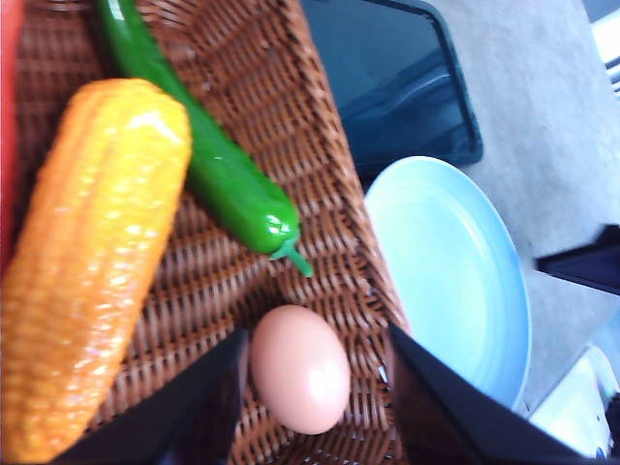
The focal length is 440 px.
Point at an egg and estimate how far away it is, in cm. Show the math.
Pixel: (300, 368)
Edges: (279, 307), (321, 432)
Size in pixels = √((321 − 279)² + (432 − 307)²) = 132 px
Physical size ≈ 5.9 cm
Distance from the camera = focal length × physical size ÷ size in pixels = 440 × 5.9 ÷ 132 = 19.7 cm
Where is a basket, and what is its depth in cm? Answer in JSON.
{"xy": [244, 55], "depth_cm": 23.6}
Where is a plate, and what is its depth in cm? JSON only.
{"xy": [447, 246], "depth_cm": 36.6}
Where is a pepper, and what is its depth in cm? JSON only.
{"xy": [248, 203], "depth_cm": 20.3}
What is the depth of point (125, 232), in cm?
15.2
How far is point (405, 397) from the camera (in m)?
0.10
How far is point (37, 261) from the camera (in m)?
0.14
